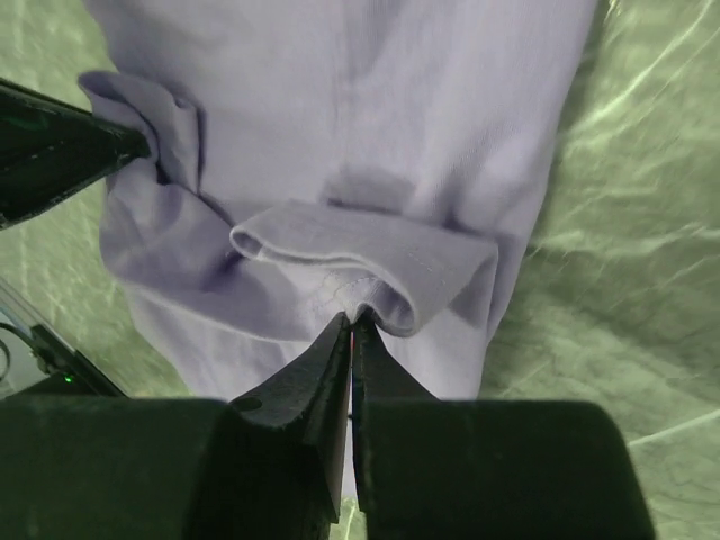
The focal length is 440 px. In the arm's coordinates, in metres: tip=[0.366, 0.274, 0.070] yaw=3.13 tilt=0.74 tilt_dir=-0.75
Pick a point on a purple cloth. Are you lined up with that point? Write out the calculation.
Purple cloth: pixel (351, 158)
Going straight down, the gripper lands at: (371, 309)
Gap right in the picture ≈ -0.034 m
Gap up in the picture ≈ 0.045 m
Picture right, in the arm's axes = (cos(yaw), sin(yaw)) = (cos(3.13), sin(3.13)) = (-1.000, 0.012)
Picture up, in the arm's axes = (-sin(yaw), cos(yaw)) = (-0.012, -1.000)
Move = gap right × picture right + gap up × picture up = -0.034 × (-1.000, 0.012) + 0.045 × (-0.012, -1.000) = (0.033, -0.045) m
Target = tip + move = (0.366, 0.274) + (0.033, -0.045) = (0.399, 0.229) m
Distance to move = √(0.033² + (-0.045)²) = 0.056 m
Lined up (within 0.02 m)? 0.056 ≥ 0.02, so no
